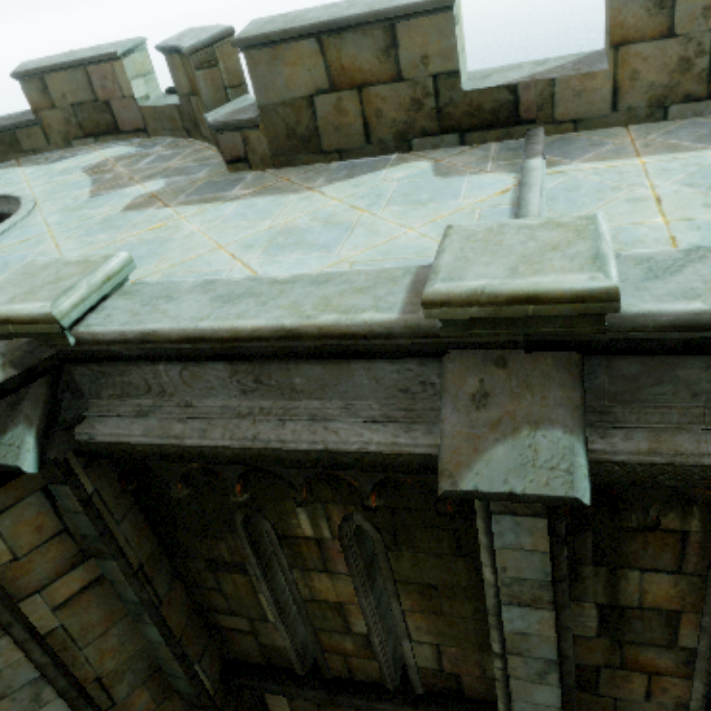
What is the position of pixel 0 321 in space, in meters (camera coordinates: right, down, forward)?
(-2.41, -0.24, 4.19)

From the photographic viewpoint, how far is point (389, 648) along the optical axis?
6.08 m

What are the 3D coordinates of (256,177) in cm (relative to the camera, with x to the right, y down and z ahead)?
(-115, -210, 710)

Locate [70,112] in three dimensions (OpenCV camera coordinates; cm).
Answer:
(-517, -443, 1093)

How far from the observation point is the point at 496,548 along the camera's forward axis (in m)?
4.11

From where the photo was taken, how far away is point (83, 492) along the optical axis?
5023 millimetres

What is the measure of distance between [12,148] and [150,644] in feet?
31.3

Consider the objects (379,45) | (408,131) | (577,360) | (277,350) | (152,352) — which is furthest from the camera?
(408,131)

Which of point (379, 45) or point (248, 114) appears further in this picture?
point (248, 114)

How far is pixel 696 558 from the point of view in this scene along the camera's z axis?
14.1 ft

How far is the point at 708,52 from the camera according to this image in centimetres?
546

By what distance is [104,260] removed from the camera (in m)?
4.59

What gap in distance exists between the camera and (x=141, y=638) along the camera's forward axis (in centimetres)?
624

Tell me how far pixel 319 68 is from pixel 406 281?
3.74 metres

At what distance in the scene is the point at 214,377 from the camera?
4.34 meters

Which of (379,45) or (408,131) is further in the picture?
(408,131)

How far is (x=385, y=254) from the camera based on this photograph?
462 cm

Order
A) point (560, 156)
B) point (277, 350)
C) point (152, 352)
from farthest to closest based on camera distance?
point (560, 156)
point (152, 352)
point (277, 350)

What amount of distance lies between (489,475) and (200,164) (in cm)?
650

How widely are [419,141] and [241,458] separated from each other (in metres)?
4.07

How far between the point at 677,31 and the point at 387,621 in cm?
610

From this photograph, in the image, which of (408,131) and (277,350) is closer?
(277,350)

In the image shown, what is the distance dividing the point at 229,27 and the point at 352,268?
4.59 meters
